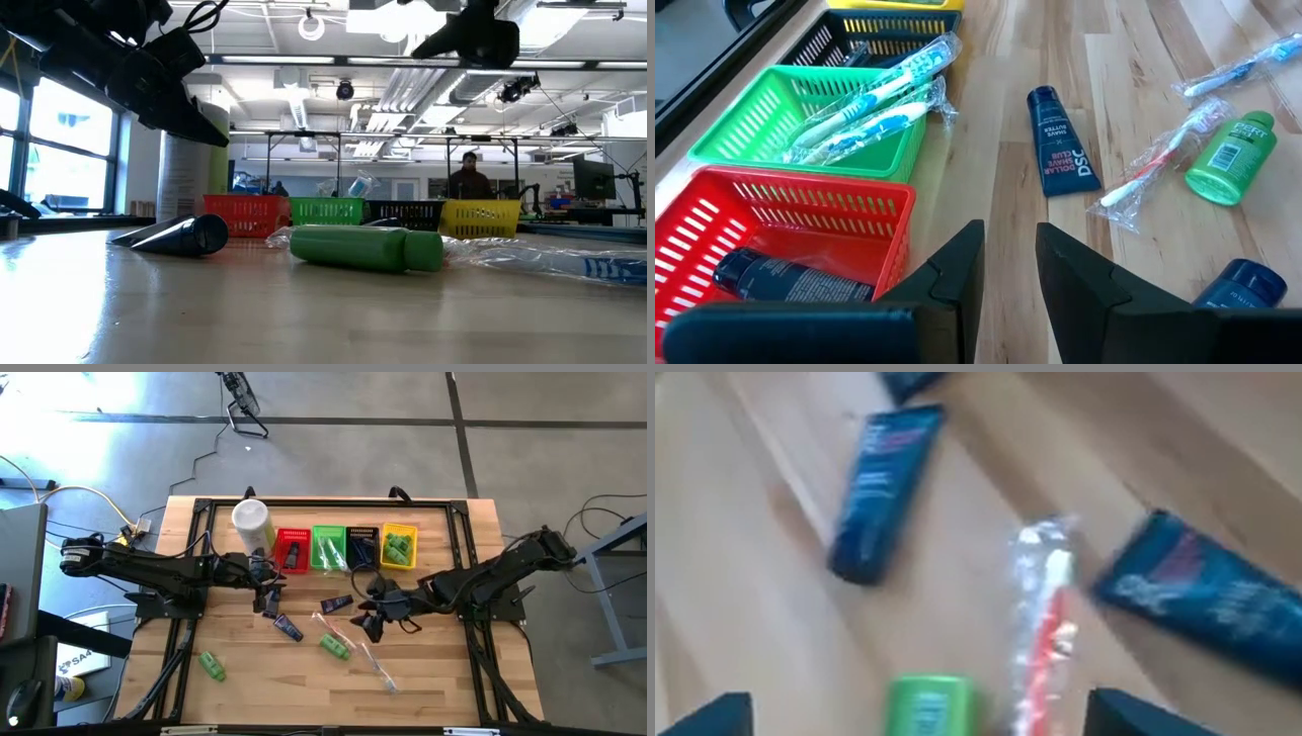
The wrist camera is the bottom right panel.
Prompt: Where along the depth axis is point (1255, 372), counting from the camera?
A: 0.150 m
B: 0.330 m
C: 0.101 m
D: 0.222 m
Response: B

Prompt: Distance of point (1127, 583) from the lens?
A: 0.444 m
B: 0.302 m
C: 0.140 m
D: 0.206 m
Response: B

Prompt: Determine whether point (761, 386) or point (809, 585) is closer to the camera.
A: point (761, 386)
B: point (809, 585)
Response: B

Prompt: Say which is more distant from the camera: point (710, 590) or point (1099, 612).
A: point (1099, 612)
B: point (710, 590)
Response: B

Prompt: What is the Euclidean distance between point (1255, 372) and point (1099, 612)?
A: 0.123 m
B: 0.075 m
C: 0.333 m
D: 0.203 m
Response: A

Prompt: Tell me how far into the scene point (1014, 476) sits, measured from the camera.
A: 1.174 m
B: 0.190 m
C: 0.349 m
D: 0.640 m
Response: C

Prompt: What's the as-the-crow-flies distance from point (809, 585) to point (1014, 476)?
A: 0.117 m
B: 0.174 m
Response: A

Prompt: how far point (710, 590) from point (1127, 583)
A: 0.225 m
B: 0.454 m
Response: A

